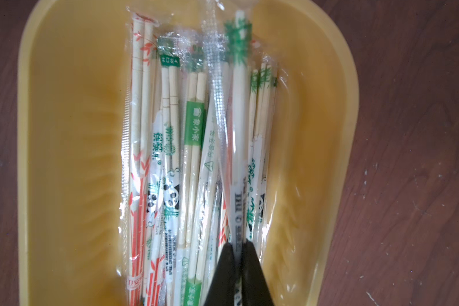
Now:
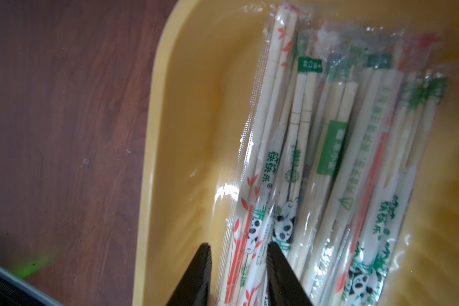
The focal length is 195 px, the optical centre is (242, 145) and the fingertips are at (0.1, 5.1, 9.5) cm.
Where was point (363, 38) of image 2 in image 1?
[205, 40]
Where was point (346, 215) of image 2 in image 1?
[210, 176]
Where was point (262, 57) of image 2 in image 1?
[130, 56]
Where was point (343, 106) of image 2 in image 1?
[198, 90]
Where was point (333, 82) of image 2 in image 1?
[190, 73]
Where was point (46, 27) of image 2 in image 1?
out of view
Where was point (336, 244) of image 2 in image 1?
[210, 203]
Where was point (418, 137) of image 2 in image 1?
[260, 112]
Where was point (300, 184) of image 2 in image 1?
[178, 157]
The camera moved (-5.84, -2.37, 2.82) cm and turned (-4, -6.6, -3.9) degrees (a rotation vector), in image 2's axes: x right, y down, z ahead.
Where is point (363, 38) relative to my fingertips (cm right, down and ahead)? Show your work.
Same point in image 1: (205, 40)
Lens distortion: small
Corrected for the turn = (205, 40) rotated by (4, 6.6, 3.9) degrees = (235, 22)
Parallax in x = 235 - 363 = -128 px
Pixels from centre = 235 - 242 = -7 px
Depth = (focal length · move right - pixels from centre · move ahead) / parallax = (195 · (-5.84) - (-7) · 2.82) / (-128) = (-1138.8 - (-19.74)) / (-128) = -1119.06 / (-128) = 8.7 cm
Right of the camera ≈ 5.4 cm
Down from the camera ≈ -4.5 cm
From the fingertips = (right, down, depth) - fingertips = (5.4, -4.5, 8.7) - (0.1, 5.1, 9.5) = (5.3, -9.6, -0.8) cm
Is that point where the fingertips would close? no
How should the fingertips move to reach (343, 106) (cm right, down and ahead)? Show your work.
Same point in image 1: (198, 90)
Lens distortion: small
Corrected for the turn = (198, 90) rotated by (4, 6.6, 3.9) degrees = (225, 74)
Parallax in x = 225 - 343 = -118 px
Pixels from centre = 225 - 242 = -17 px
Depth = (focal length · move right - pixels from centre · move ahead) / parallax = (195 · (-5.84) - (-17) · 2.82) / (-118) = (-1138.8 - (-47.94)) / (-118) = -1090.86 / (-118) = 9.2 cm
Right of the camera = (x - centre x) · depth / focal length = (343 - 242) · 9.2 / 195 = 4.8 cm
Down from the camera = (y - centre y) · depth / focal length = (106 - 145) · 9.2 / 195 = -1.8 cm
From the fingertips = (right, down, depth) - fingertips = (4.8, -1.8, 9.2) - (0.1, 5.1, 9.5) = (4.7, -6.9, -0.3) cm
Is that point where the fingertips would close? no
